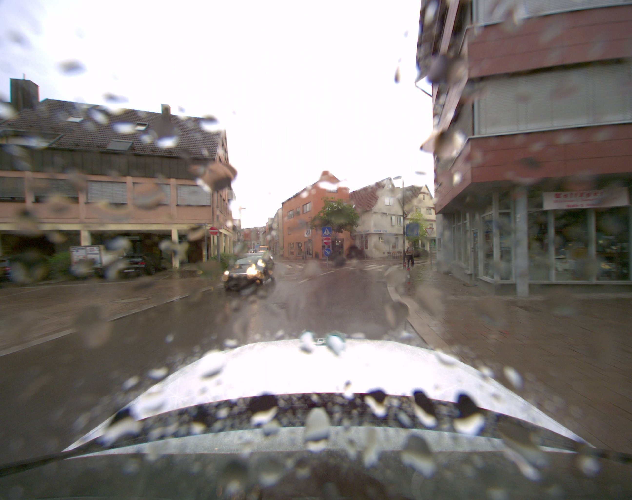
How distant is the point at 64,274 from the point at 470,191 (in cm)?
2177

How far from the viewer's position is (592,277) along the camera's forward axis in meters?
6.79

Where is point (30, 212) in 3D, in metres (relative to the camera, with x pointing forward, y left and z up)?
(15.42, 18.88, 2.33)

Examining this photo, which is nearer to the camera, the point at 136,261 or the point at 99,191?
the point at 136,261

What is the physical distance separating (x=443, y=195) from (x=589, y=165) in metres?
4.78

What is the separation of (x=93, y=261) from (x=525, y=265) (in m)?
20.9

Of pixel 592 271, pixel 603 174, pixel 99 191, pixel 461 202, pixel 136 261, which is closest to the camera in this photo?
pixel 603 174

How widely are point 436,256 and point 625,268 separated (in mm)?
7665

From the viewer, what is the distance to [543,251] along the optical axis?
23.3 feet

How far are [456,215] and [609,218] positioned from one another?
518 centimetres

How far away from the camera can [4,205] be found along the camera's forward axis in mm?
15075

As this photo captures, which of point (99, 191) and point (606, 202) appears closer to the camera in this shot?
point (606, 202)

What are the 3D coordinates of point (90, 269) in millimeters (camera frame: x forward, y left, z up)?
(14243, 13861, -1267)

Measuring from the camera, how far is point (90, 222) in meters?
16.2

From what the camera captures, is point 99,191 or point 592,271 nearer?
point 592,271

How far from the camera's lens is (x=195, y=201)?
59.0ft

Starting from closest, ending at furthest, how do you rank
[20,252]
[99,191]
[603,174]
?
[603,174] → [99,191] → [20,252]

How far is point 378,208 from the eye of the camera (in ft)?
109

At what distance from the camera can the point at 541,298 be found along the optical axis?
6.41 m

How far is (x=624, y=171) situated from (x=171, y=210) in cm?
2195

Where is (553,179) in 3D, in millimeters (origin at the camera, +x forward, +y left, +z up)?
(6601, -6503, 1908)

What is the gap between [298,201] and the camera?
3893cm

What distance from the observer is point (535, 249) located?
7180 mm
